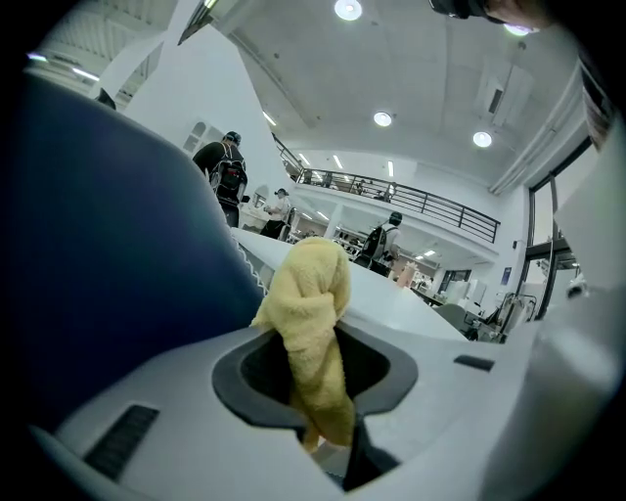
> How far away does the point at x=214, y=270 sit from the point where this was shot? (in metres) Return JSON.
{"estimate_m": 0.094}
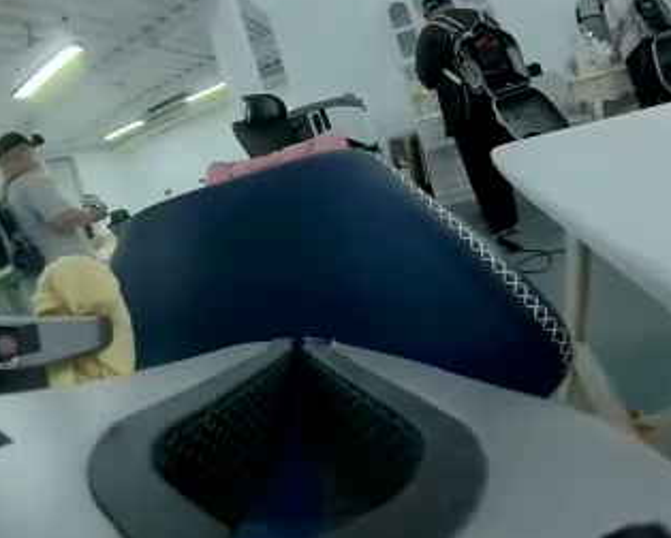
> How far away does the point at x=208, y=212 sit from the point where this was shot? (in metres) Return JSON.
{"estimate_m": 0.284}
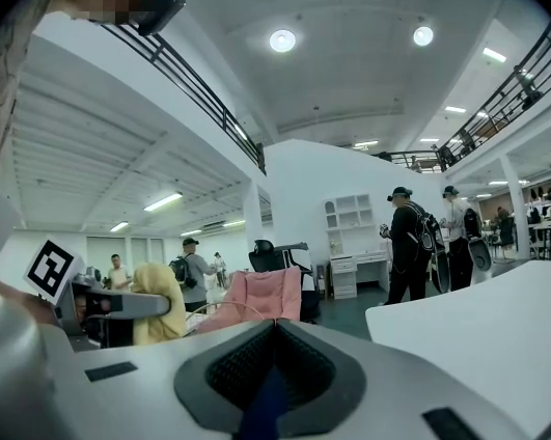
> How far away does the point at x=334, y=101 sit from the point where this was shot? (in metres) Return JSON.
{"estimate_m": 5.000}
